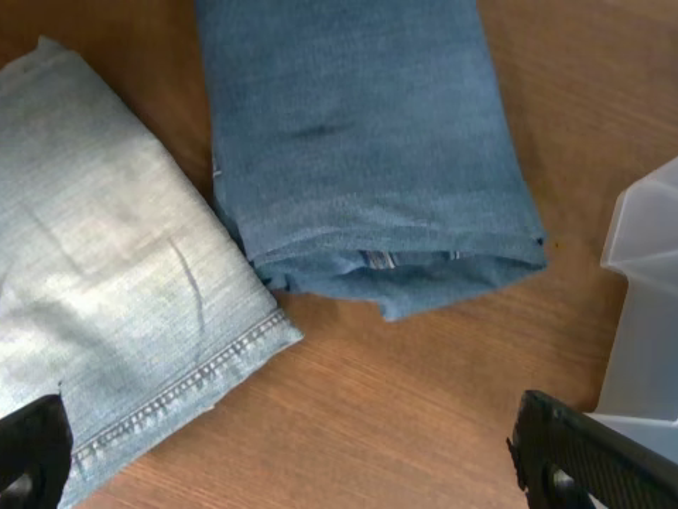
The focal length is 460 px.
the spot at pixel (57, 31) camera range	32.6 cm
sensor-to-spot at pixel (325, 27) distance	28.5 cm
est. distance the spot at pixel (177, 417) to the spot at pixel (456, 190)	20.2 cm
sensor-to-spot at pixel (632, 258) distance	31.1 cm
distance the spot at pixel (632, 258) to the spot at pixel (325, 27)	24.4 cm
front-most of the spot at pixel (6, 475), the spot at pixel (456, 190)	The spot at pixel (6, 475)
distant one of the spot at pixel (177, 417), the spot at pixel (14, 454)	The spot at pixel (177, 417)
